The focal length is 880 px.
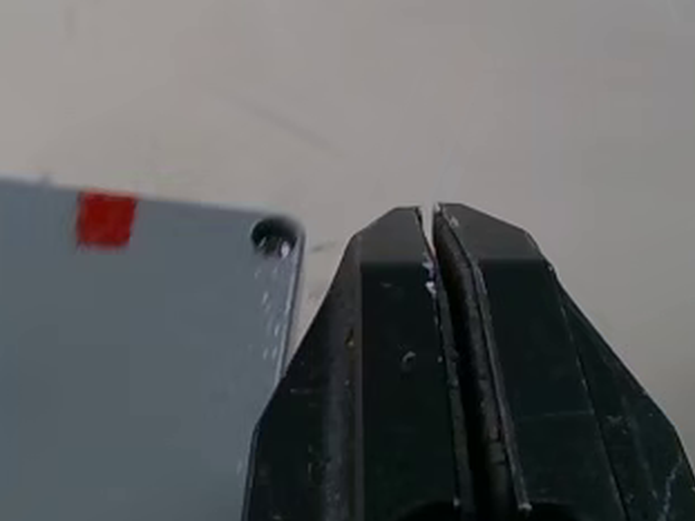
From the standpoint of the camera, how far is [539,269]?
77 millimetres

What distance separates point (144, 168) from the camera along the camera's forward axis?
0.663ft

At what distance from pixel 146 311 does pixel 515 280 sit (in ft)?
0.225

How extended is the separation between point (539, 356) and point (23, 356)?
0.268ft

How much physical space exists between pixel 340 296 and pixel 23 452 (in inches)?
2.46

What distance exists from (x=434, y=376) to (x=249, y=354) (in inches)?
2.48

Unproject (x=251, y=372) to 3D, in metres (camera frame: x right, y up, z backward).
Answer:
(-0.013, -0.016, -0.125)

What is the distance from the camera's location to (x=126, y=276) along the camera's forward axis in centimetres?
13.1

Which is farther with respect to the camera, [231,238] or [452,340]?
[231,238]

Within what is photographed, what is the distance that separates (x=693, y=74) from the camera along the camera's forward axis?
0.765ft

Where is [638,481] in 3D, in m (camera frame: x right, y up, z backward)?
(0.020, -0.015, -0.062)

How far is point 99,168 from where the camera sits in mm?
201

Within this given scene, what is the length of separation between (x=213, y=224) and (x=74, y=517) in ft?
0.150

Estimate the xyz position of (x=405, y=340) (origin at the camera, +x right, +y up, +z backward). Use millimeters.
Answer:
(5, -6, -70)

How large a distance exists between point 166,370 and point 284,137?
0.097 m

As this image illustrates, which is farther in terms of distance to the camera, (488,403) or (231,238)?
(231,238)

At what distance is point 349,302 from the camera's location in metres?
0.075

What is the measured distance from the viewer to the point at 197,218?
0.136 meters

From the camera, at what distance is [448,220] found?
0.087m

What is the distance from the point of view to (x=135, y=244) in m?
0.133
